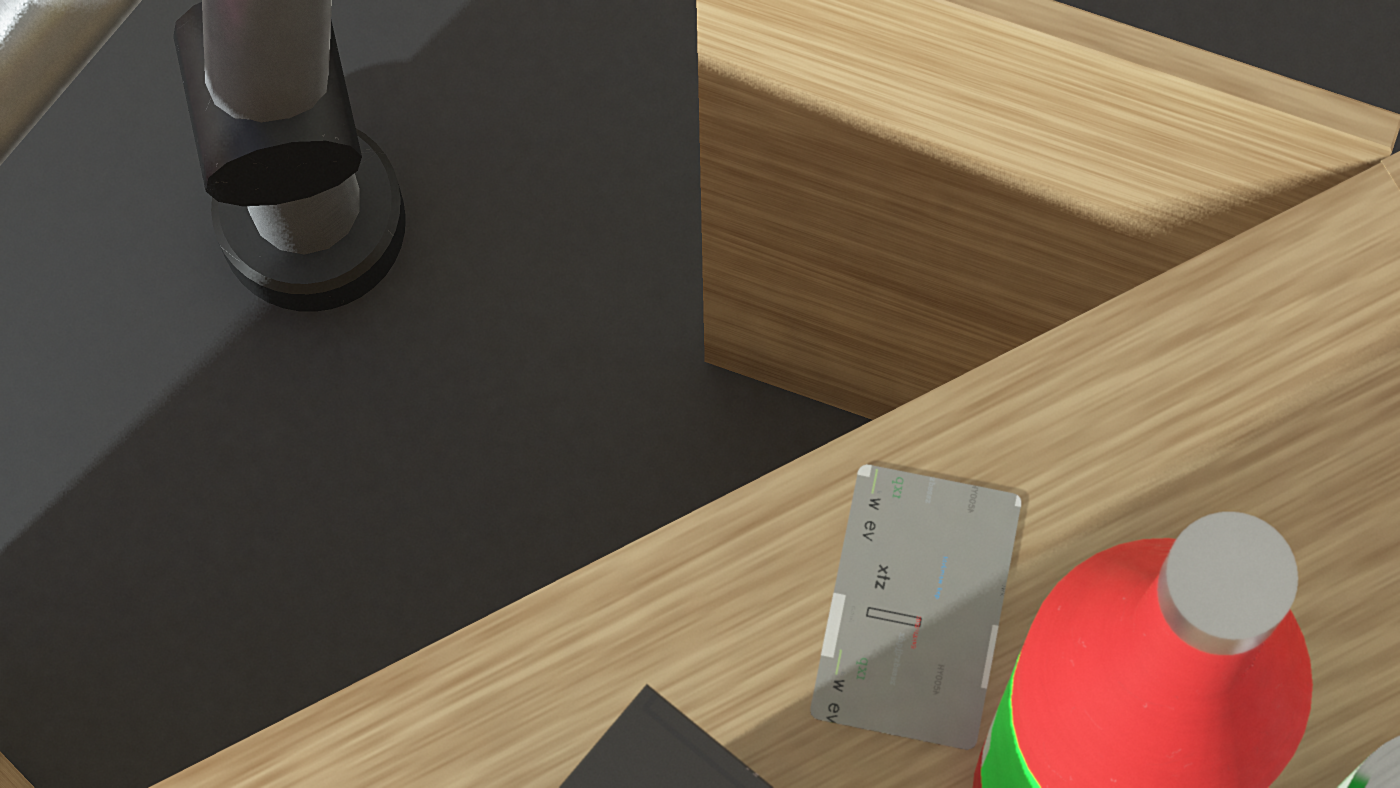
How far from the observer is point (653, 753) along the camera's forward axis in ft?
2.901

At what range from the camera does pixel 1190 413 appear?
1075 mm

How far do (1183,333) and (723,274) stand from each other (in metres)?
0.422

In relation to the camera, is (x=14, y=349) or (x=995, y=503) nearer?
(x=995, y=503)

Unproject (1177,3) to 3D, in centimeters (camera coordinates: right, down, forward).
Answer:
(24.3, -19.9, 167.1)

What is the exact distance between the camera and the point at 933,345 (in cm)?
146.5

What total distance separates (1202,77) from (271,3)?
40.6cm

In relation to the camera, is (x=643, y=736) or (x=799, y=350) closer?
(x=643, y=736)

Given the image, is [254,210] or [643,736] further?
[254,210]

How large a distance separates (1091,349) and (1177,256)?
190 mm

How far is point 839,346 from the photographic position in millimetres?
1515

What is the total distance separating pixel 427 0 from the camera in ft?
5.494

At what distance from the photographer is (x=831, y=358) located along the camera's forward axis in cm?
153.6

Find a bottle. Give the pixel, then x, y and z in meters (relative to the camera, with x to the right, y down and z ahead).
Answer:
(1160,668), at (0.112, 0.066, 0.794)

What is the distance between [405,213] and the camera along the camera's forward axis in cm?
164.1

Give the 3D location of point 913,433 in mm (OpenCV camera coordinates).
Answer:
(70, 13, 1074)

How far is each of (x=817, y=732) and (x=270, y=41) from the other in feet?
1.492

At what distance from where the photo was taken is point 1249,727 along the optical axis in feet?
2.708
